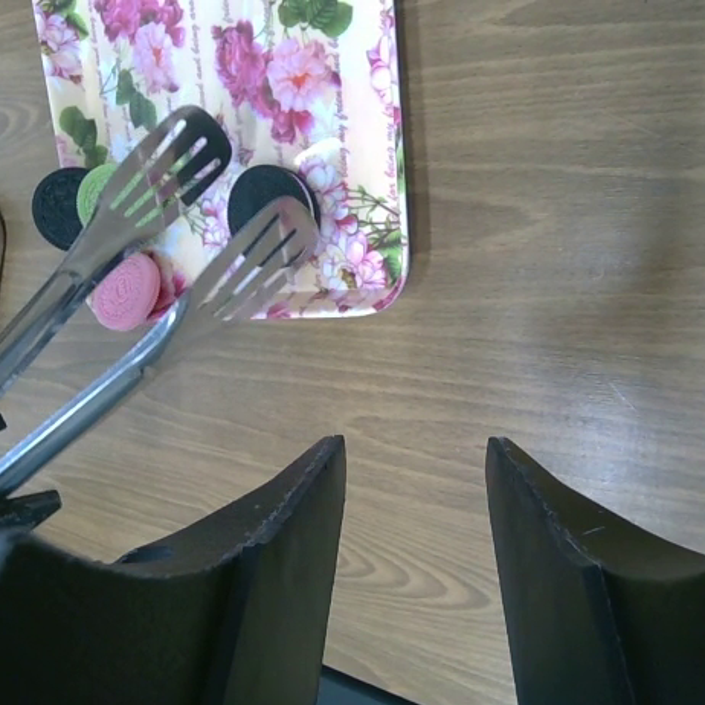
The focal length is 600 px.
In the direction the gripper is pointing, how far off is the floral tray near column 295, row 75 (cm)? Roughly 18.4 cm.
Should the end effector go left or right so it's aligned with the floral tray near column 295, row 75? Left.
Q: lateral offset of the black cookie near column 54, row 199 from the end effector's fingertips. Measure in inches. Left 7.6 in.
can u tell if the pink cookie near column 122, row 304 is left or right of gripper Left.
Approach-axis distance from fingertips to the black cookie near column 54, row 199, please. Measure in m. Roughly 0.189 m.
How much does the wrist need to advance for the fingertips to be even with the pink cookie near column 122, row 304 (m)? Roughly 0.146 m.
